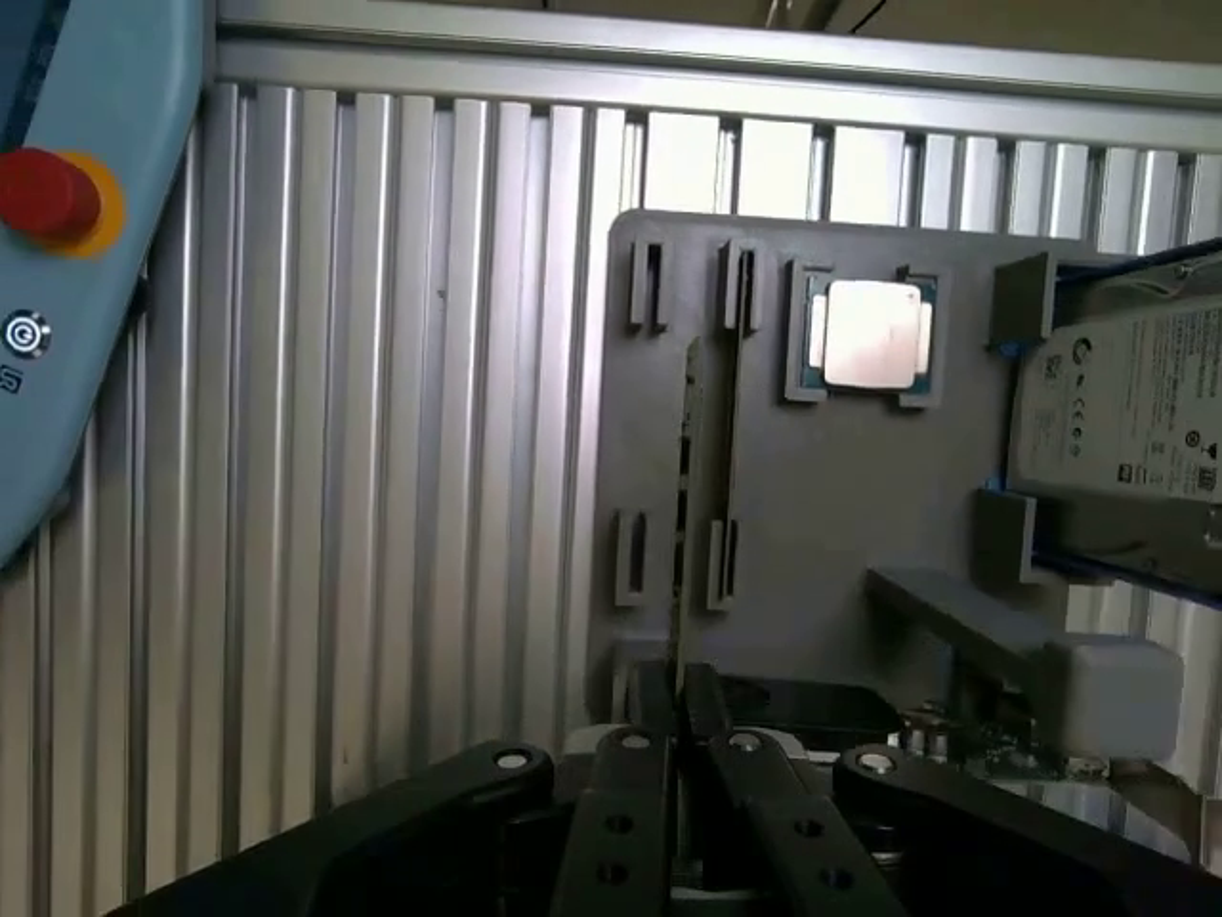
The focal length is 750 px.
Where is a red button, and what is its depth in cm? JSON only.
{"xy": [48, 195], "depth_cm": 24.5}
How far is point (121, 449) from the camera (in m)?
0.312
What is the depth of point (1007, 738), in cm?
27.4
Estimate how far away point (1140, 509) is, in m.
0.239
